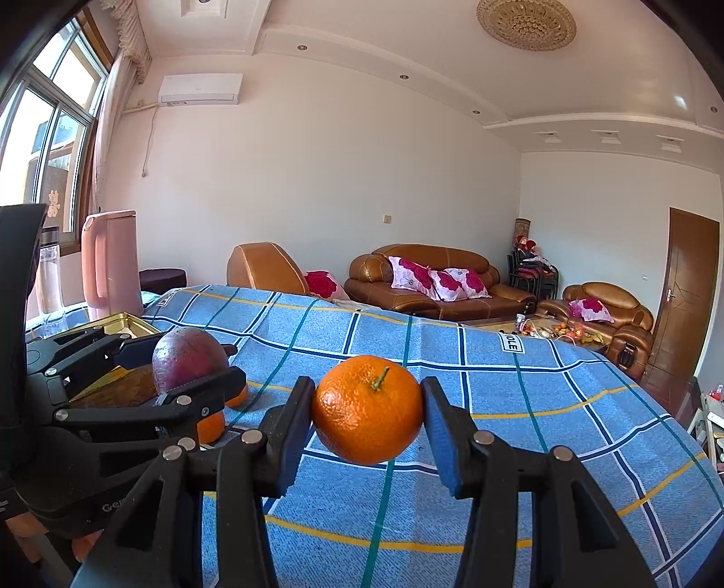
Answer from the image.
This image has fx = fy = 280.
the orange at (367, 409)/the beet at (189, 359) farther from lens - the beet
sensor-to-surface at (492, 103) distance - 249 centimetres
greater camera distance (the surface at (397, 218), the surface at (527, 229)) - the surface at (527, 229)
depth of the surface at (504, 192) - 362 centimetres
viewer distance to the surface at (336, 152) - 243 centimetres
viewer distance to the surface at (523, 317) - 158 centimetres
